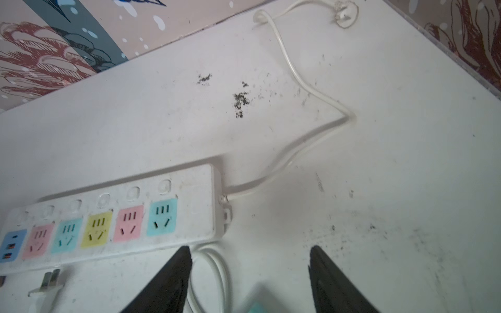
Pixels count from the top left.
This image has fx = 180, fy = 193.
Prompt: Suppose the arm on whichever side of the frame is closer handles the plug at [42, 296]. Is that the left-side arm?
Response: Yes

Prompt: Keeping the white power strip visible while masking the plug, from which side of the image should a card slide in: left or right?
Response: Left

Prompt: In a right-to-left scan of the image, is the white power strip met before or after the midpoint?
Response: After

